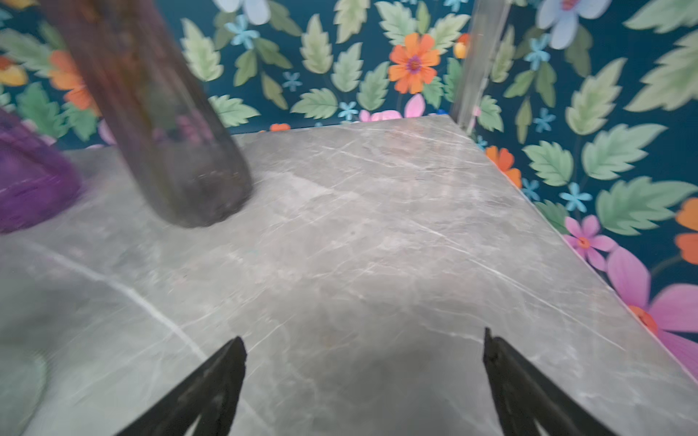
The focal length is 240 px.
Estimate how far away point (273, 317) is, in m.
0.197
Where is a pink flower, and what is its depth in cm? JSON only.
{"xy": [585, 239], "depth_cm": 29.3}
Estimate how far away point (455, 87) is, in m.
0.458
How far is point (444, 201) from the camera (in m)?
0.292
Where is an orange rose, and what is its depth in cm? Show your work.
Position in the image: (415, 56)
Endpoints: (394, 62), (437, 64)
Size in pixels = √((437 - 394)² + (64 - 62)²) = 43 px
True size ≈ 7.7 cm
Distance from the camera = focal length × true size / size in pixels = 240 × 7.7 / 43 = 43.0 cm
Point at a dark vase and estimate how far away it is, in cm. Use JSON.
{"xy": [185, 161], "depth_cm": 22.0}
